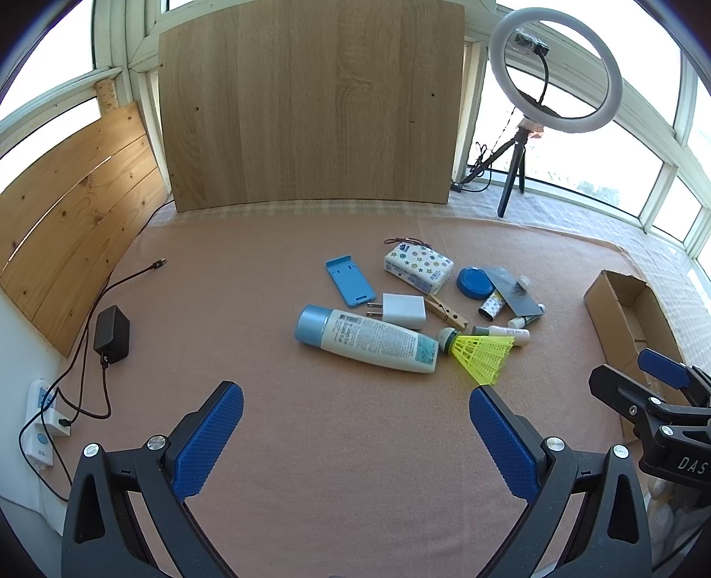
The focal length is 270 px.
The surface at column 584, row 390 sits 24.3 cm from the camera.
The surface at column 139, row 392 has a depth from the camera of 23.2 cm.
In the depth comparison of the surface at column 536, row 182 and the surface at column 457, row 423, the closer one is the surface at column 457, row 423.
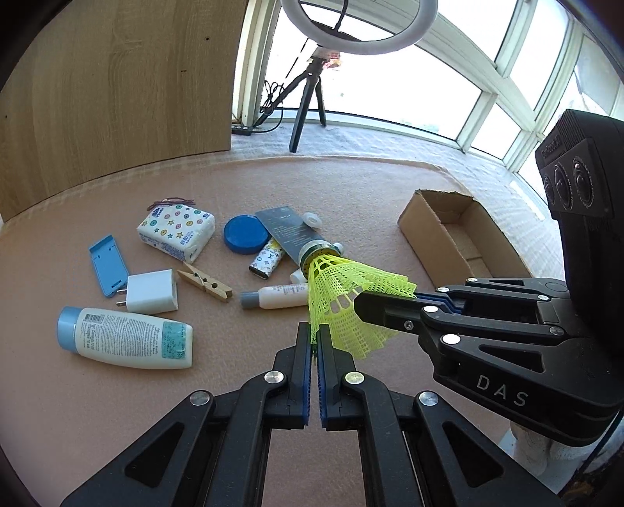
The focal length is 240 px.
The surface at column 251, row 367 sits 18.2 cm from the camera.
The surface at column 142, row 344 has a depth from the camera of 14.4 cm.
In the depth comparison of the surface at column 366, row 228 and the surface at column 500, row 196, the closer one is the surface at column 366, row 228.
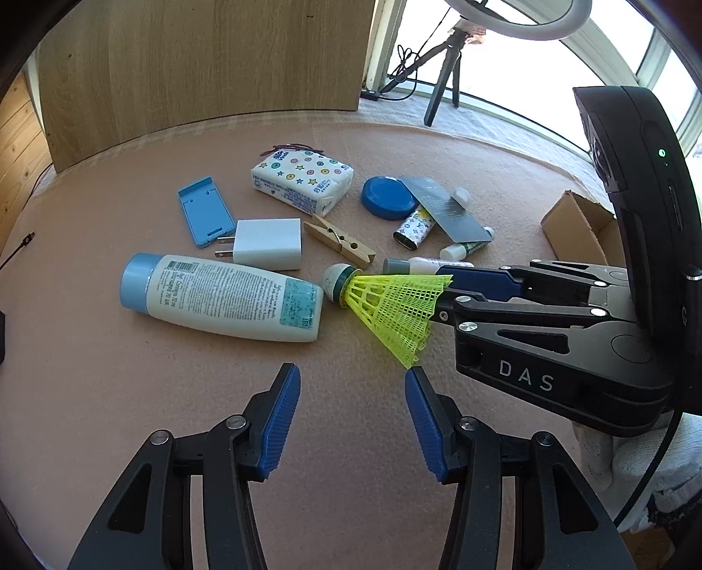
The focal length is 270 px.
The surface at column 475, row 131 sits 39.0 cm from the camera.
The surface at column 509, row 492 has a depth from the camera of 13.6 cm.
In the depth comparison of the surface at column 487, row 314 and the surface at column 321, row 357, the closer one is the surface at column 487, row 314.
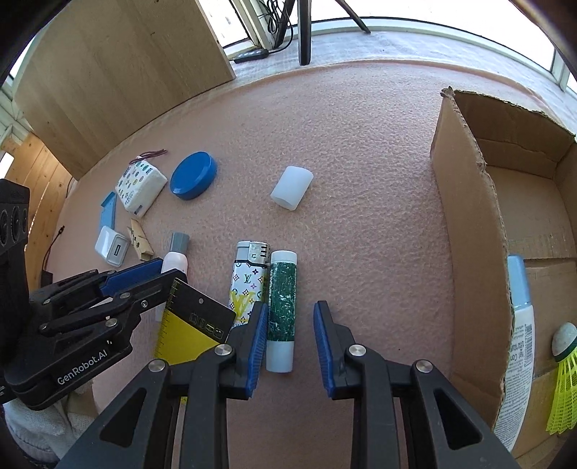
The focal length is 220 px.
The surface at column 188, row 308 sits 13.2 cm from the camera.
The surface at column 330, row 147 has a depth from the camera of 16.3 cm.
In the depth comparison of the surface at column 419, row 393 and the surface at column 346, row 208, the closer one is the surface at column 419, row 393.
